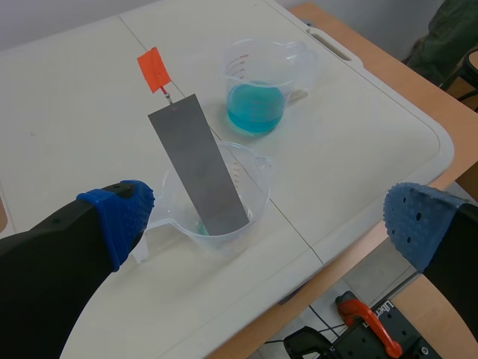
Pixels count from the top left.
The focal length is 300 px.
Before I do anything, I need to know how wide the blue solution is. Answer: I'd say 0.074 m.
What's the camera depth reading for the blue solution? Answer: Estimated at 0.359 m.
